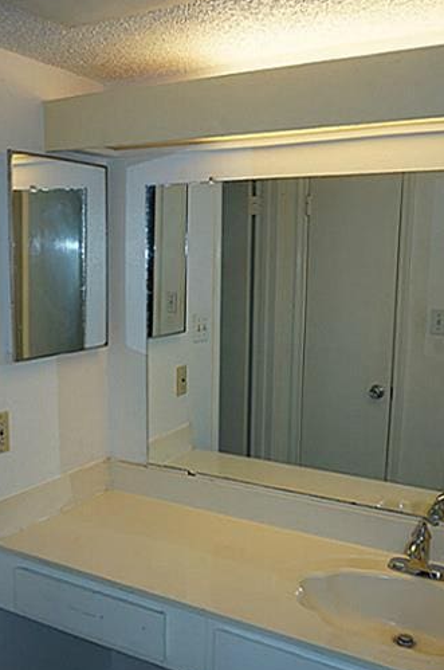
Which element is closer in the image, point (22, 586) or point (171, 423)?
point (22, 586)

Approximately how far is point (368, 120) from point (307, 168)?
0.38m

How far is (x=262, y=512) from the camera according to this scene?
191cm

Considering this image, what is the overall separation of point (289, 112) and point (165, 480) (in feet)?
3.80

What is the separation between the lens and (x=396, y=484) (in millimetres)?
1788

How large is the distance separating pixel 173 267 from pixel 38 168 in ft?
1.67

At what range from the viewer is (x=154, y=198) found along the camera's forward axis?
6.76 ft

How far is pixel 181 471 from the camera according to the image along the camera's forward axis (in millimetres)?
2051

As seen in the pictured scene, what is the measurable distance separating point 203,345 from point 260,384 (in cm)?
23

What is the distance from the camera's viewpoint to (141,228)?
209 centimetres

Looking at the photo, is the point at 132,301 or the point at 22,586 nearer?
the point at 22,586

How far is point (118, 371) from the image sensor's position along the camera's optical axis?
216 cm

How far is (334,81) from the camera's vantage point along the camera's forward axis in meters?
1.46

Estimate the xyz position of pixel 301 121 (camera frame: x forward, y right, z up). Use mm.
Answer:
(1500, 172, 466)

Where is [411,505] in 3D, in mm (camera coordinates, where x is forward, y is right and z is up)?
(1749, 502, -454)

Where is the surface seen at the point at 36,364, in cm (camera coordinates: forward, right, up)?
(189, -54, -9)

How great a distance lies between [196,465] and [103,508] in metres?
0.32

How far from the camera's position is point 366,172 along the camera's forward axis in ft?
5.74

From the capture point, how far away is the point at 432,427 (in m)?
1.74

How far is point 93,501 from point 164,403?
0.39 m

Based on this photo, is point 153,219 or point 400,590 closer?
point 400,590
